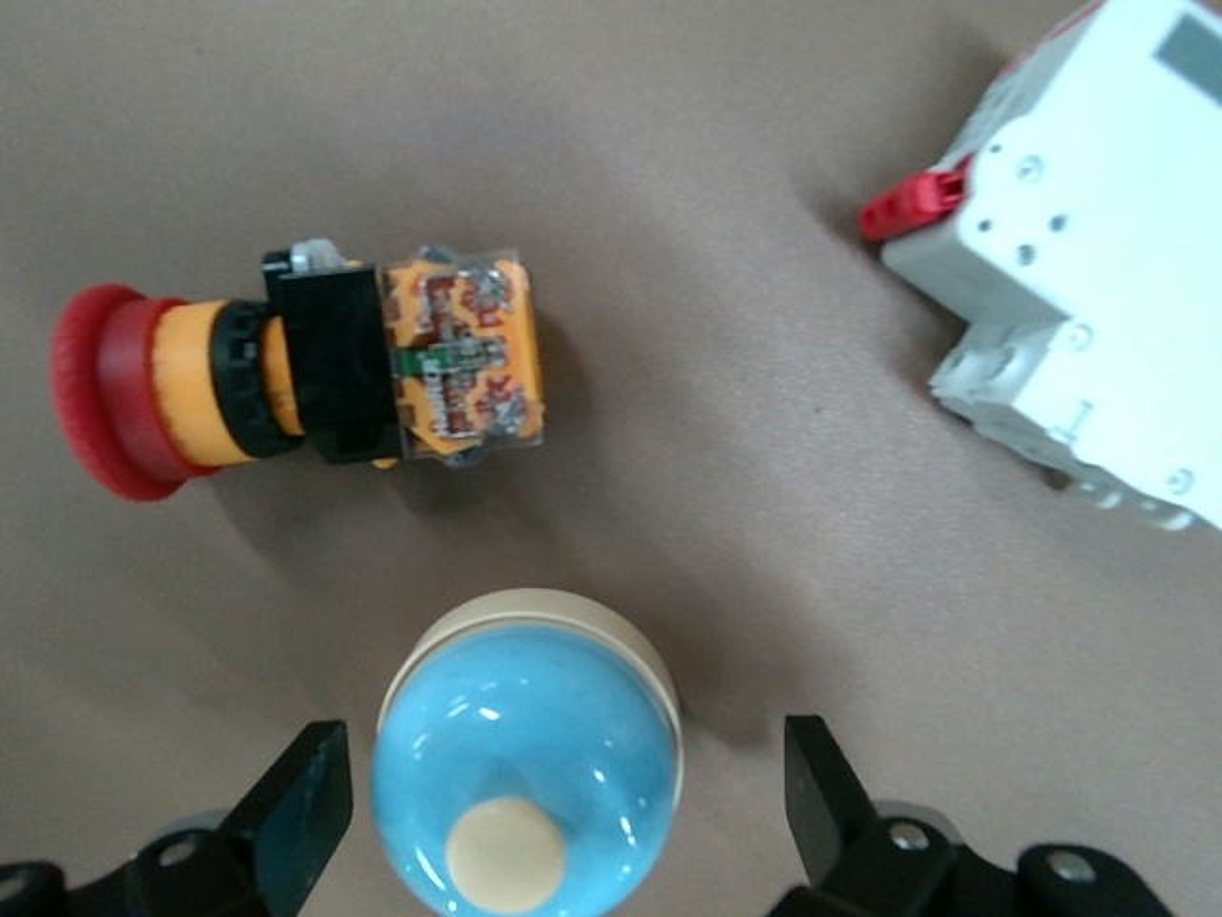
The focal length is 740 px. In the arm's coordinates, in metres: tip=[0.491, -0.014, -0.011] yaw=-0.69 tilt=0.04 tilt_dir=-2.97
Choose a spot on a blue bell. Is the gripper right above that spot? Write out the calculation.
Blue bell: at (526, 763)
Going straight down, the gripper lands at: (566, 730)
Error right in the image: about -0.003 m
Error up in the image: about 0.016 m, after correcting for the viewing angle (in raw pixels, the point is below the landing spot)
Image right, in the arm's axes = (cos(yaw), sin(yaw)) = (cos(-0.69), sin(-0.69)) = (0.771, -0.637)
Image up, in the arm's axes = (-sin(yaw), cos(yaw)) = (0.637, 0.771)
Move = error right * image right + error up * image up = -0.003 * (0.771, -0.637) + 0.016 * (0.637, 0.771) = (0.008, 0.014) m
New position = tip + move = (0.491, -0.014) + (0.008, 0.014) = (0.499, 0.000) m
Length of the move = sqrt(0.008^2 + 0.014^2) = 0.016 m
Lined up (within 0.02 m)? 0.016 < 0.02, so yes
